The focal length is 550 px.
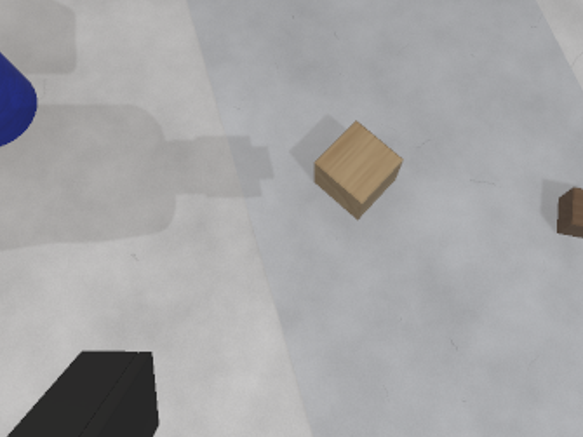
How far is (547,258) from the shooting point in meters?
0.288

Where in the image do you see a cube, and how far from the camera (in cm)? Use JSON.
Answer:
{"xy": [357, 169], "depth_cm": 27.2}

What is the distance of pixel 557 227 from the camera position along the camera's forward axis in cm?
29.0

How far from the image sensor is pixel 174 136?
31.9 centimetres

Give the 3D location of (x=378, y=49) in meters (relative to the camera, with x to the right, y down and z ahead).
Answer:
(0.054, -0.104, 0.327)

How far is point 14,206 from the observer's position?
31.2cm

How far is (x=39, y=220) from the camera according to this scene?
0.309 m

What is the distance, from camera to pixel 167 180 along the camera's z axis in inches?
12.30

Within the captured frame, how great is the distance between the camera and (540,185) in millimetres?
299

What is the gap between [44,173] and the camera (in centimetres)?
31.7
